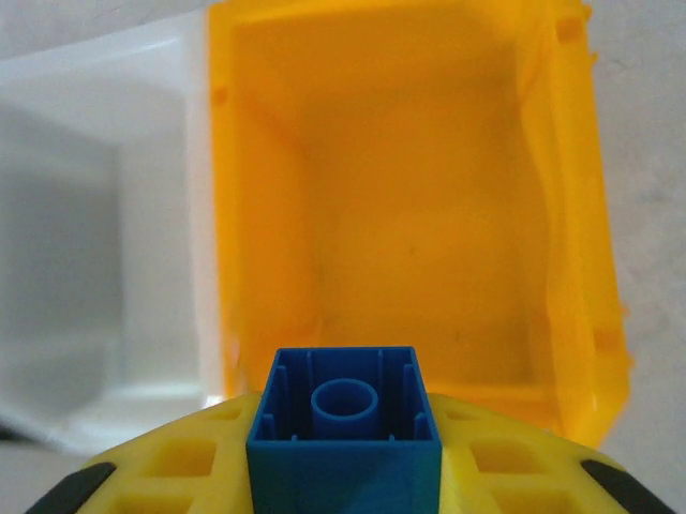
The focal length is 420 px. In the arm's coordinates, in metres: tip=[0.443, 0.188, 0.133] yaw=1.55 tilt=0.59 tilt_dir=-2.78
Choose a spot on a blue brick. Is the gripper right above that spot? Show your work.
Blue brick: pixel (343, 426)
Spot straight below the gripper: (400, 350)
Offset right in the image ≈ 0.005 m, after correcting for the viewing angle (in raw pixels, the point is left of the landing spot)
Offset up in the image ≈ 0.004 m
Image right, in the arm's axes = (cos(yaw), sin(yaw)) = (cos(1.55), sin(1.55)) = (0.021, 1.000)
Image up, in the arm's axes = (-sin(yaw), cos(yaw)) = (-1.000, 0.021)
Move = offset right · image right + offset up · image up = 0.005 · (0.021, 1.000) + 0.004 · (-1.000, 0.021) = (-0.004, 0.005) m
New position = tip + move = (0.443, 0.188) + (-0.004, 0.005) = (0.439, 0.193) m
Length of the move = √((-0.004)² + 0.005²) = 0.006 m
Lined up (within 0.02 m)? 0.006 < 0.02, so yes
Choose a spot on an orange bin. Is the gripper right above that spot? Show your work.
Orange bin: pixel (573, 214)
Spot straight below the gripper: (400, 350)
Offset right in the image ≈ 0.059 m
Offset up in the image ≈ 0.049 m
Image right, in the arm's axes = (cos(yaw), sin(yaw)) = (cos(1.55), sin(1.55)) = (0.021, 1.000)
Image up, in the arm's axes = (-sin(yaw), cos(yaw)) = (-1.000, 0.021)
Move = offset right · image right + offset up · image up = 0.059 · (0.021, 1.000) + 0.049 · (-1.000, 0.021) = (-0.048, 0.060) m
New position = tip + move = (0.443, 0.188) + (-0.048, 0.060) = (0.395, 0.248) m
Length of the move = √((-0.048)² + 0.060²) = 0.077 m
Lined up (within 0.02 m)? 0.077 ≥ 0.02, so no
